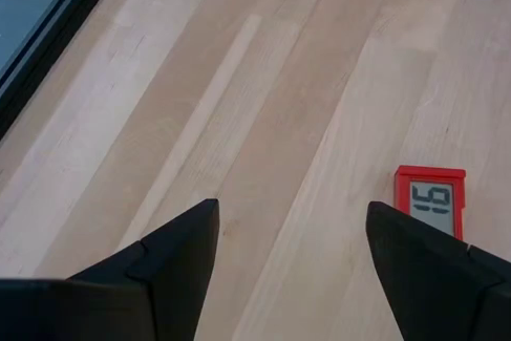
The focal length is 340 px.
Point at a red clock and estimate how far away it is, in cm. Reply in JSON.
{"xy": [428, 187], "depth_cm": 18.7}
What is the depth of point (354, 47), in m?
0.241
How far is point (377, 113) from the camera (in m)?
0.221
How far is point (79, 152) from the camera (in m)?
0.257
